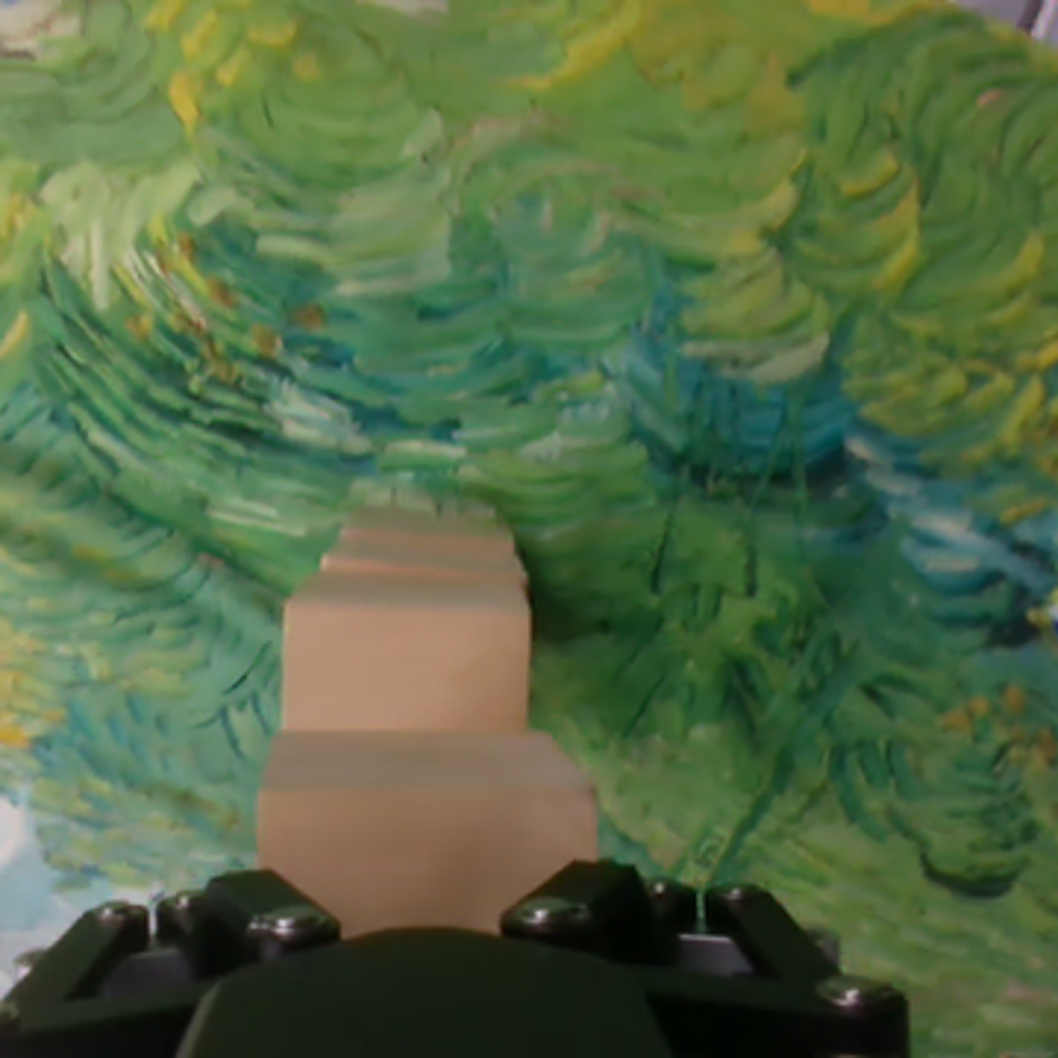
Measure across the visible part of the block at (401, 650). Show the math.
Real size ~ 6.0 cm
Edge pixels: (283, 650), (530, 650)
Size in the image = 530 - 283 = 247 px
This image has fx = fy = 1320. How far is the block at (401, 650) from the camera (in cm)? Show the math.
Distance = focal length * real size / size in the image = 1320 * 6.0 / 247 = 32.1 cm
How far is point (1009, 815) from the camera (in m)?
0.560
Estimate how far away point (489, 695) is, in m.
0.323
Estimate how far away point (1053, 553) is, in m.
0.554
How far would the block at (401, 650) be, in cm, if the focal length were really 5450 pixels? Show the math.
Distance = focal length * real size / size in the image = 5450 * 6.0 / 247 = 132.4 cm
